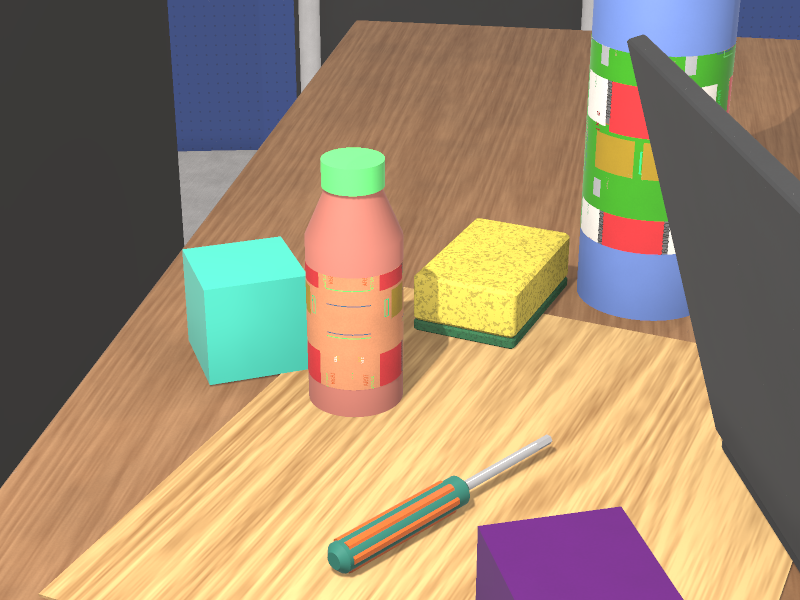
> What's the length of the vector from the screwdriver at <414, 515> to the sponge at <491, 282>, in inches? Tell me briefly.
It comes to 7.6 in.
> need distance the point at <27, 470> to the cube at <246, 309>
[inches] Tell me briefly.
~5.2 in
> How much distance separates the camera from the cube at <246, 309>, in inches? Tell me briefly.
28.4 in.
